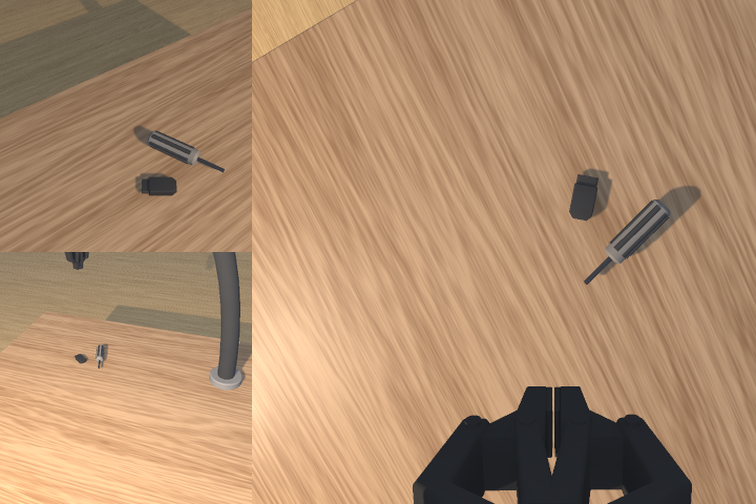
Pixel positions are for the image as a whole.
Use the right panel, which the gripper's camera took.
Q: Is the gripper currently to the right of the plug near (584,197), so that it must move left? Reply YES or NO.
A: NO
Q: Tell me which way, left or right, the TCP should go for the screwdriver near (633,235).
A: Right
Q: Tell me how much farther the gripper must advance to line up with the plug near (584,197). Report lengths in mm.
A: 306 millimetres
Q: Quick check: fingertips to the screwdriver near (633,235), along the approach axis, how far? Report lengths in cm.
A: 28.8 centimetres
